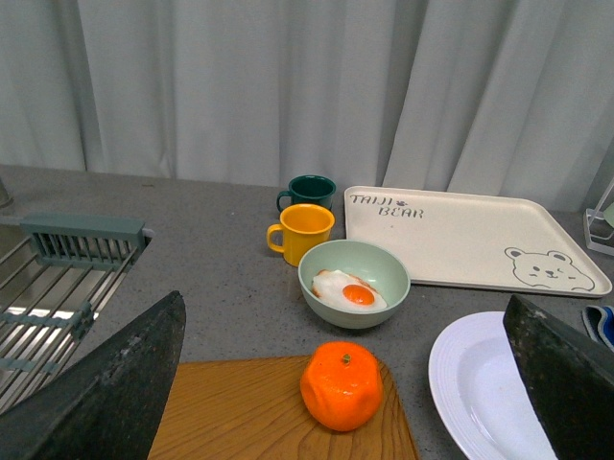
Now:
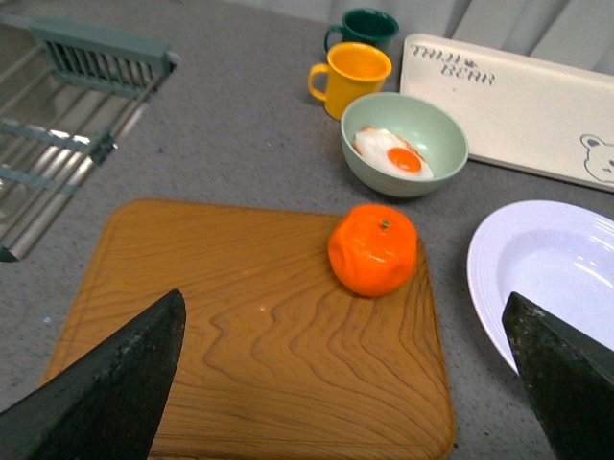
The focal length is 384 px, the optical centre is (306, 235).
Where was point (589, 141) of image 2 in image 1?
[512, 253]
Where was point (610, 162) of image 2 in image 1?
[534, 268]
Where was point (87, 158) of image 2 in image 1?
[67, 334]
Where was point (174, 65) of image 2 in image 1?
[149, 239]
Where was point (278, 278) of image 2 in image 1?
[258, 427]
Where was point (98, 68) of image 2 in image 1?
[79, 249]
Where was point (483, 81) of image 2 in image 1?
[414, 216]
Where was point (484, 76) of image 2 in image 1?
[414, 211]
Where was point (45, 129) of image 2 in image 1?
[26, 311]
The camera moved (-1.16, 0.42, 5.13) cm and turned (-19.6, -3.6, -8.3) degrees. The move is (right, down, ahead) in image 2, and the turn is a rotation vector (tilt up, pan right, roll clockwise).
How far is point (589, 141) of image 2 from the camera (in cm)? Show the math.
Match in image 1: (512, 253)
Lens distortion: small
Corrected for the turn = (512, 253) rotated by (19.6, 3.6, 8.3) degrees = (556, 151)
Disparity in x = 556 - 589 = -33 px
Pixels from centre = 556 - 306 = 250 px
Depth = (focal length * move right - pixels from centre * move ahead) / disparity = (384 * (-1.16) - 250 * 5.13) / (-33) = (-445.44 - 1282.5) / (-33) = -1727.94 / (-33) = 52.4 cm
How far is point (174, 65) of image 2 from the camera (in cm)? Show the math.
Match in image 1: (149, 239)
Lens distortion: small
Corrected for the turn = (149, 239) rotated by (19.6, 3.6, 8.3) degrees = (178, 82)
Disparity in y = 82 - 65 = 17 px
Pixels from centre = 82 - 235 = -153 px
Depth = (focal length * move down - pixels from centre * move ahead) / disparity = (384 * 0.42 - (-153) * 5.13) / 17 = (161.28 - (-784.89)) / 17 = 946.17 / 17 = 55.7 cm
